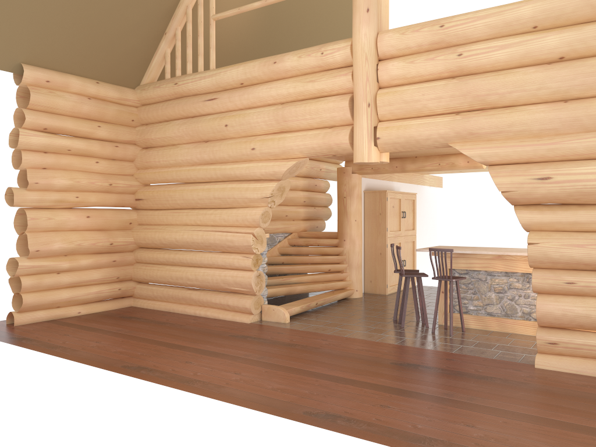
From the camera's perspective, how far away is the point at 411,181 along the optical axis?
47.9 feet

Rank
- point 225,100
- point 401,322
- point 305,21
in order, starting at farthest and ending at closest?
point 305,21
point 225,100
point 401,322

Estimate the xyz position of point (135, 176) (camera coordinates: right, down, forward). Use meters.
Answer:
(-3.31, -0.95, 10.50)

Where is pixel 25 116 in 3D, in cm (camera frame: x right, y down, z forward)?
(-470, -184, 890)

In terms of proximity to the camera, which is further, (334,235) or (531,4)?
(334,235)

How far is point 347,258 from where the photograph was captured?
1144 centimetres

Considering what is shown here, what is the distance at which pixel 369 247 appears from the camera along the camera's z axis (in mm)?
12105

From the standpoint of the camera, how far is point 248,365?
6277 mm

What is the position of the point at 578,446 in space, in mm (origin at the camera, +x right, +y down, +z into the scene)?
(2210, 1756, 4070)

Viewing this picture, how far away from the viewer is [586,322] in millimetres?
5933

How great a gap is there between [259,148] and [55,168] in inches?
146

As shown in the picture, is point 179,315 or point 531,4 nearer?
point 531,4

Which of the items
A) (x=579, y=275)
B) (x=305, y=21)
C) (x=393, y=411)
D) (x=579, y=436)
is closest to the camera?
(x=579, y=436)

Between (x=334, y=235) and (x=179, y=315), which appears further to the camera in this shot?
(x=334, y=235)

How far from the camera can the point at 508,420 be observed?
4.58 metres

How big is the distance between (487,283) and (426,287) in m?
4.82

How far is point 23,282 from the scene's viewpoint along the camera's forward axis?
341 inches

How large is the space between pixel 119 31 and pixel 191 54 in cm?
133

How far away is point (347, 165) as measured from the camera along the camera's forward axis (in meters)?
11.4

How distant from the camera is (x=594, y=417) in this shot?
15.3 feet

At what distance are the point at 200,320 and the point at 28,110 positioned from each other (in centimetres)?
457

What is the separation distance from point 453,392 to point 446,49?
4.40m

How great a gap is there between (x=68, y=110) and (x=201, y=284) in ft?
12.9
